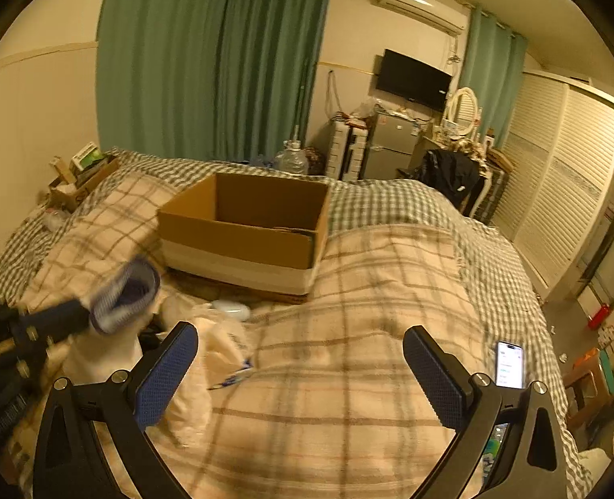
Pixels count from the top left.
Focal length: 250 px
### What depth does the camera see the point at (365, 393) at? Roughly is fine.
approx. 16 cm

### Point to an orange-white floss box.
I can't answer that: there isn't an orange-white floss box in the photo.

### Find any box and give the pixel.
(241, 229)

